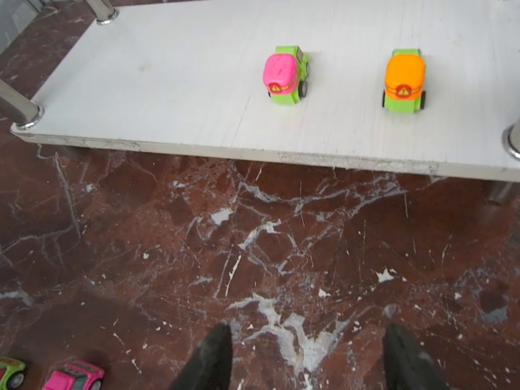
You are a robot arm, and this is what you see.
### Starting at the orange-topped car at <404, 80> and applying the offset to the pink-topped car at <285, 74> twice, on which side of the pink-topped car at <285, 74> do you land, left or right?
left

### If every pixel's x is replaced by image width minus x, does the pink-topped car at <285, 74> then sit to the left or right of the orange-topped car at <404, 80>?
right

